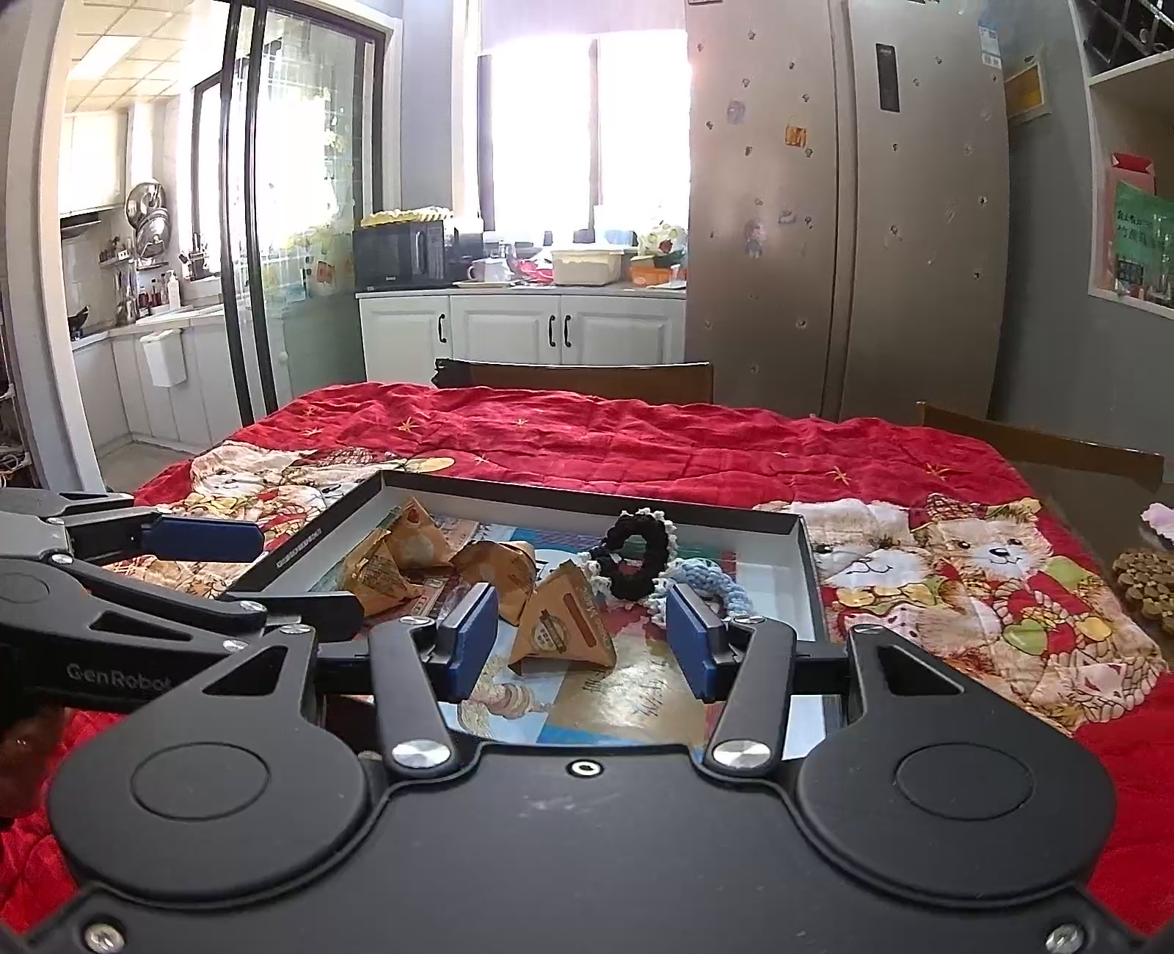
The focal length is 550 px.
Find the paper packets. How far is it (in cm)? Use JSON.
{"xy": [562, 621], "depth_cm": 26.2}
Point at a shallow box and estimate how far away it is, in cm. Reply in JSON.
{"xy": [804, 558], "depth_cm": 31.5}
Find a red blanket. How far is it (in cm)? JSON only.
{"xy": [661, 441], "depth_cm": 56.3}
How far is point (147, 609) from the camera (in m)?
0.11
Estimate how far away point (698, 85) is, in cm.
115.4
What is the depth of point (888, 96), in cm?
101.3
